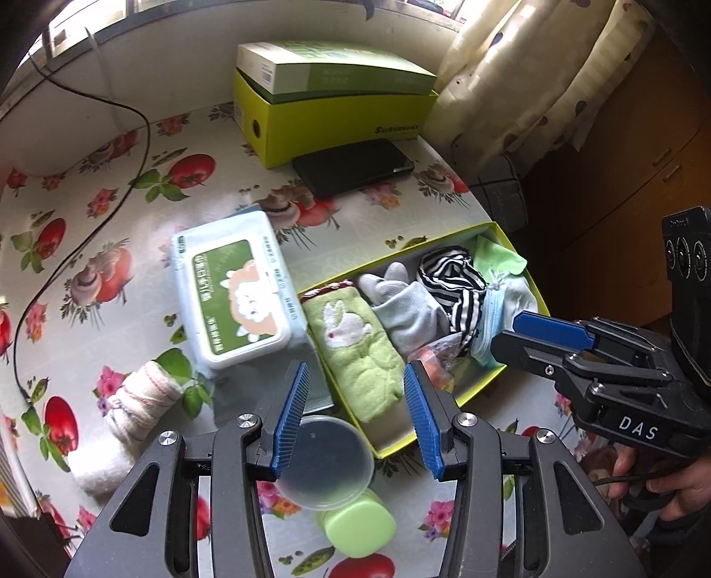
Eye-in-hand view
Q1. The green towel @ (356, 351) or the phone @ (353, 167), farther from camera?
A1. phone

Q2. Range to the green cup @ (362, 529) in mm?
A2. 142

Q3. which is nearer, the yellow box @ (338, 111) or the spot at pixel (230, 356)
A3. spot at pixel (230, 356)

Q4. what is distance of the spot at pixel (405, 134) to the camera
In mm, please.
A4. 388

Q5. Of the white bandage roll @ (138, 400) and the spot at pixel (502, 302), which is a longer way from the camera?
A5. spot at pixel (502, 302)

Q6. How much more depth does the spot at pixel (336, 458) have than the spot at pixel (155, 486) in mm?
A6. 117

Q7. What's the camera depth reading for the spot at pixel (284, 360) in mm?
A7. 181

